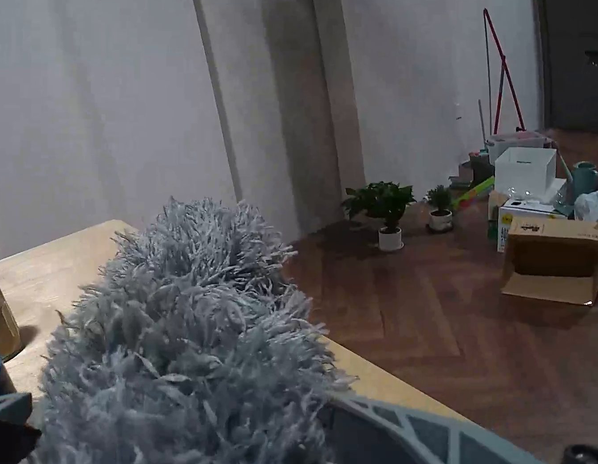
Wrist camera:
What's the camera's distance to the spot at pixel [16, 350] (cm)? 27.1 cm
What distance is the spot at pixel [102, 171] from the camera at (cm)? 164.0 cm
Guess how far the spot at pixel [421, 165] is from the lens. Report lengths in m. 2.721 m
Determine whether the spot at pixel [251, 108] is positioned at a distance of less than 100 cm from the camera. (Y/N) N
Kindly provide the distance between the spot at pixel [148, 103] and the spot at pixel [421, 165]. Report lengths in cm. 170.9 cm
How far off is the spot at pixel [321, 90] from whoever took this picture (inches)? 93.9 in
